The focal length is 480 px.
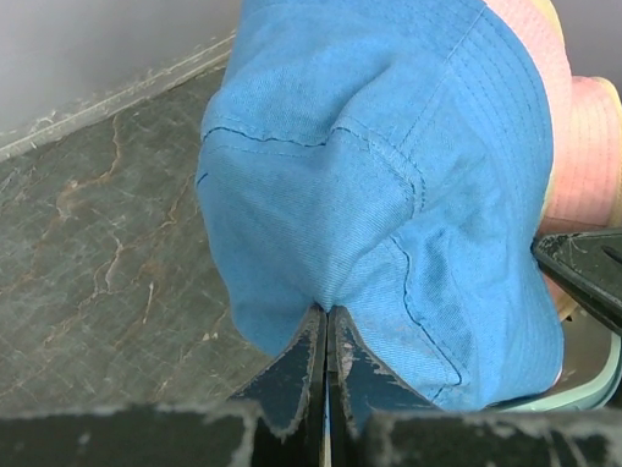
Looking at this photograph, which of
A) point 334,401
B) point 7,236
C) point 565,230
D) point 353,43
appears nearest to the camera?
point 334,401

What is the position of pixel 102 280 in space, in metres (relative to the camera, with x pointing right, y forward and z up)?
(-0.164, 0.381, -0.037)

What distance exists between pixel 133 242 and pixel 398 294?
29.0cm

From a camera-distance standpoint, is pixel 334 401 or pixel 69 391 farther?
pixel 69 391

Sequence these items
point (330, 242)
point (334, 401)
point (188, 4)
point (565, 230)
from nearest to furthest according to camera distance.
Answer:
1. point (334, 401)
2. point (330, 242)
3. point (565, 230)
4. point (188, 4)

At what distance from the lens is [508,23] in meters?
0.23

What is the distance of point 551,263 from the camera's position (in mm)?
256

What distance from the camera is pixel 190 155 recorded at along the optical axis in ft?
1.45

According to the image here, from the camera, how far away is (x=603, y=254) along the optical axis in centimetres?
24.9

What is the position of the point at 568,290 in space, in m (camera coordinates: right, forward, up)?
(0.149, 0.265, -0.033)

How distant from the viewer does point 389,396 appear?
7.8 centimetres

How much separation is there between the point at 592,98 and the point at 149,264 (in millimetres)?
343

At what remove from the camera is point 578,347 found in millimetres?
301

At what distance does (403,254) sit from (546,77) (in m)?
0.14

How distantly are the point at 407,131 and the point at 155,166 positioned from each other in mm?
314

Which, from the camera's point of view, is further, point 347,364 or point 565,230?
point 565,230

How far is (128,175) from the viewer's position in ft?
1.37

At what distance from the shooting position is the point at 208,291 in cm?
40.2

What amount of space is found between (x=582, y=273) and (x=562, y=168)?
0.224 feet

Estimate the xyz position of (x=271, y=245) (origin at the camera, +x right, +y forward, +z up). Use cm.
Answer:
(-1.2, 15.2, -0.4)

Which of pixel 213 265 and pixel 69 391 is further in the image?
pixel 213 265

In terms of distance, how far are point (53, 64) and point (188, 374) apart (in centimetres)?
25.0

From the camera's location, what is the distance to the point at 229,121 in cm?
16.4
